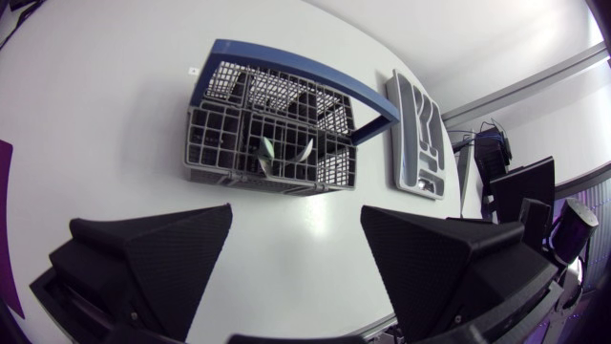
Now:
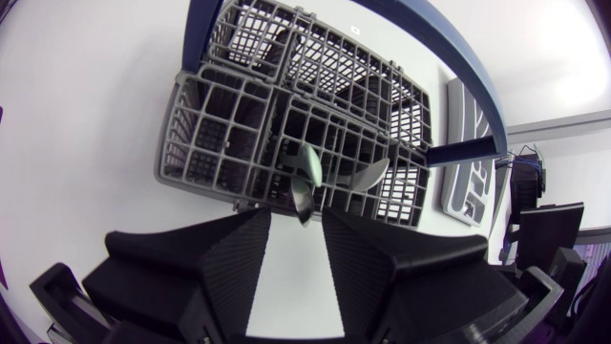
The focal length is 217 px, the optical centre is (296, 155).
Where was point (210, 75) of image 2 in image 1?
[206, 106]
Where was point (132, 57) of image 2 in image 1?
[135, 98]
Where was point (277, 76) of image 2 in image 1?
[242, 103]
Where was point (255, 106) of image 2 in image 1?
[232, 121]
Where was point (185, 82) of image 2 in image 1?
[194, 112]
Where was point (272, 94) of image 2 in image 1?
[241, 113]
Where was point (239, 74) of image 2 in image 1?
[221, 104]
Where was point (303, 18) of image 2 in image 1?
[253, 64]
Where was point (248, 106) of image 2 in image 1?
[229, 121]
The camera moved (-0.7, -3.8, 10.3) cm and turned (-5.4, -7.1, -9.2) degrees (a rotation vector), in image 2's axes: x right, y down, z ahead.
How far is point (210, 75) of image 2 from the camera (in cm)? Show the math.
In image 1: (206, 106)
Lens distortion: too large to triangulate
Depth ~ 11.7 cm
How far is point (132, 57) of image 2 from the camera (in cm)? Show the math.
In image 1: (135, 98)
Lens distortion: too large to triangulate
Depth ~ 18.9 cm
